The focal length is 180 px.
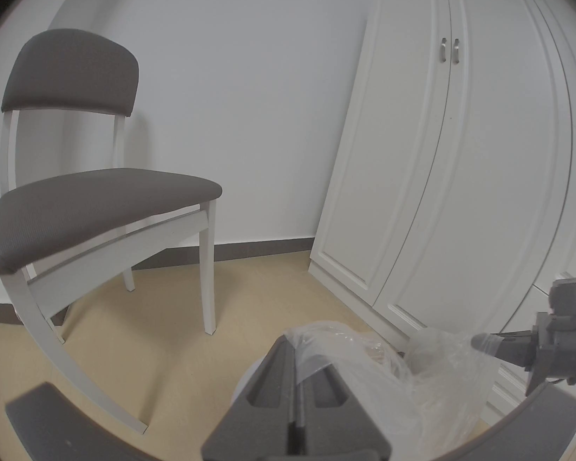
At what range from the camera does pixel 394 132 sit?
0.527 m

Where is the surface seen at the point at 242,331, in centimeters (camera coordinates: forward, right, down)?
(51.6, -14.8, 31.9)

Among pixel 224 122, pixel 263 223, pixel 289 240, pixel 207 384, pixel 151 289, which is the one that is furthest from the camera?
pixel 289 240

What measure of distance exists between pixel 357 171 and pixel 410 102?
0.323 m

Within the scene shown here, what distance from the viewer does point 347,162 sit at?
2.320 ft

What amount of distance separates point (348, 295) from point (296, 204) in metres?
0.544

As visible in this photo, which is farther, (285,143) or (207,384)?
(285,143)

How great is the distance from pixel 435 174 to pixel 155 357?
943 millimetres

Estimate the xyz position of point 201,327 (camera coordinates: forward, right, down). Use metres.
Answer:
(0.492, -0.275, 0.299)

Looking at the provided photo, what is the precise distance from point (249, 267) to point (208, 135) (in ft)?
2.015

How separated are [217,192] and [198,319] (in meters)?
0.437

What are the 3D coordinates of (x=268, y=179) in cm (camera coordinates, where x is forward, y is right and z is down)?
(84.5, -9.3, -24.0)

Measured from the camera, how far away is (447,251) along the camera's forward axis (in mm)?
408

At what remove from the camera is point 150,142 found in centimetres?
52.2

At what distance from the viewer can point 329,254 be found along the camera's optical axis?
808 millimetres

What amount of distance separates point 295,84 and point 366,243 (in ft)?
2.514

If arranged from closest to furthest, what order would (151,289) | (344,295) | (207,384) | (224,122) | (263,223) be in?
1. (207,384)
2. (151,289)
3. (224,122)
4. (344,295)
5. (263,223)

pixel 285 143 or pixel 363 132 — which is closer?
pixel 363 132

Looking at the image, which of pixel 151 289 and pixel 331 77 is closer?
pixel 151 289

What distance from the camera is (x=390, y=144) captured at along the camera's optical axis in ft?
1.793

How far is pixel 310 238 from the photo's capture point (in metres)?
1.160

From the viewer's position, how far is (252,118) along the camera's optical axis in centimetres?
68.8

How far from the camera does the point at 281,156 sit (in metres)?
0.830
